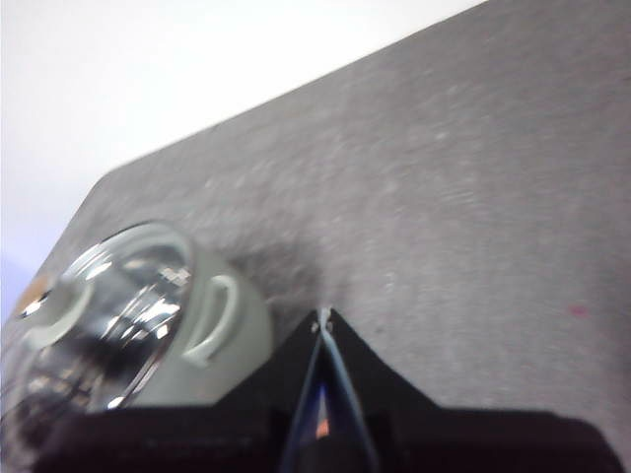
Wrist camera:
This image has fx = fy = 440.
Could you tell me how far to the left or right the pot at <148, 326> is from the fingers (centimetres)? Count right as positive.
-19.1
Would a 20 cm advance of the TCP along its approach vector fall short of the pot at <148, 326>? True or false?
True
